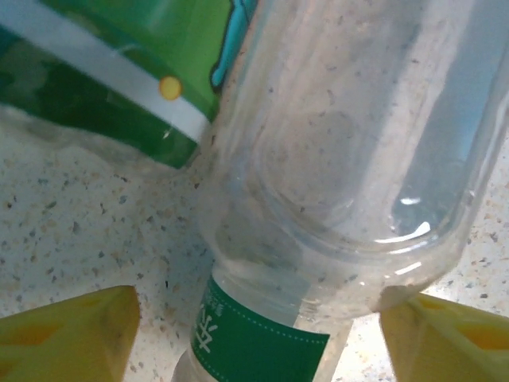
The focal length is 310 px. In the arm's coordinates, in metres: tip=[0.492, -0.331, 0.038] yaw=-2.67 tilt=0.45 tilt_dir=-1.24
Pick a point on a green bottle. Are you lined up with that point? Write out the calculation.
Green bottle: pixel (130, 72)
Where the gripper would land: (258, 304)
Offset right in the picture ≈ -0.023 m
Offset up in the picture ≈ 0.054 m
Picture right, in the arm's axes = (cos(yaw), sin(yaw)) = (cos(-2.67), sin(-2.67)) = (-0.891, -0.454)
Picture up, in the arm's axes = (-sin(yaw), cos(yaw)) = (0.454, -0.891)
Move = offset right × picture right + offset up × picture up = -0.023 × (-0.891, -0.454) + 0.054 × (0.454, -0.891) = (0.045, -0.038) m
New position = tip + move = (0.492, -0.331) + (0.045, -0.038) = (0.537, -0.369) m
Distance to move = √(0.045² + (-0.038)²) = 0.059 m
Lined up (within 0.02 m)? 0.059 ≥ 0.02, so no
